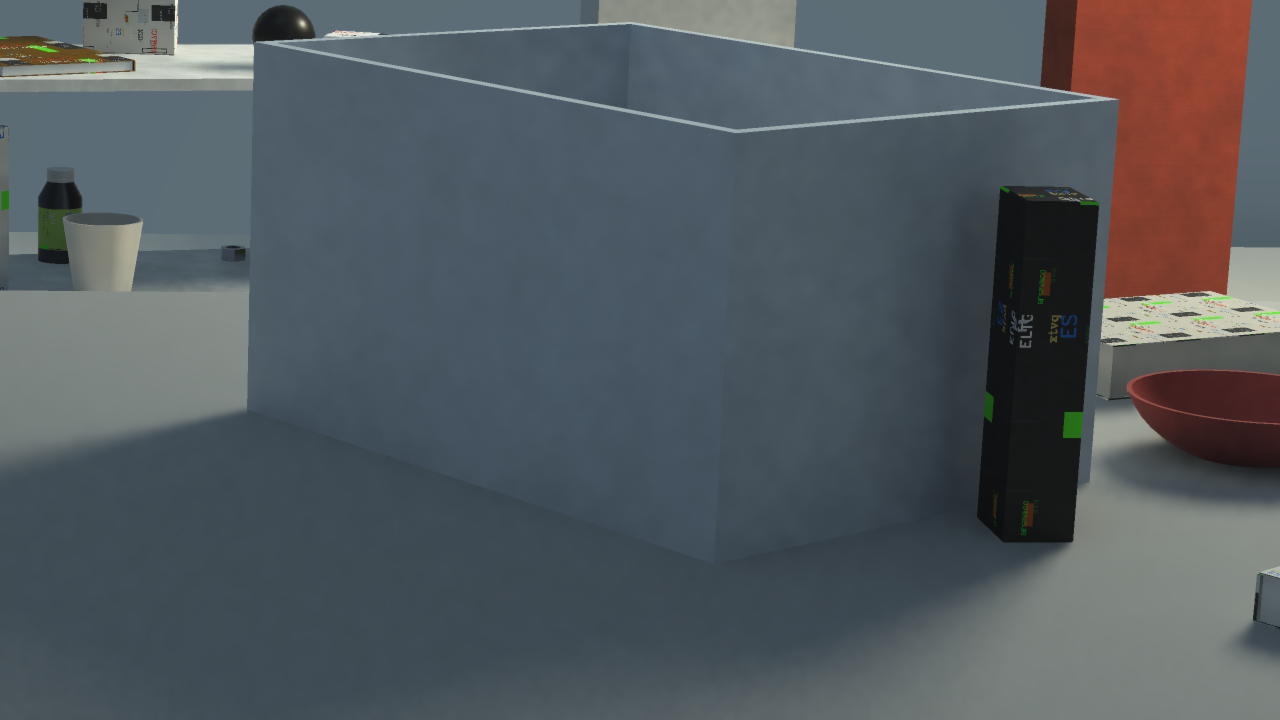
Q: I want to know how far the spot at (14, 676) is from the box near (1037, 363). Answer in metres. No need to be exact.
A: Approximately 0.6 metres.
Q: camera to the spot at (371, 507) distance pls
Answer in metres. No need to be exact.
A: I'd say 1.7 metres.
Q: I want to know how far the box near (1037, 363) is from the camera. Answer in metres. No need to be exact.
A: Maybe 1.6 metres.
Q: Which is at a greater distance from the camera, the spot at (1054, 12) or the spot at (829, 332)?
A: the spot at (1054, 12)
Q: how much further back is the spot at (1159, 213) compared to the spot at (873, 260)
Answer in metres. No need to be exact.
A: I'd say 2.8 metres.
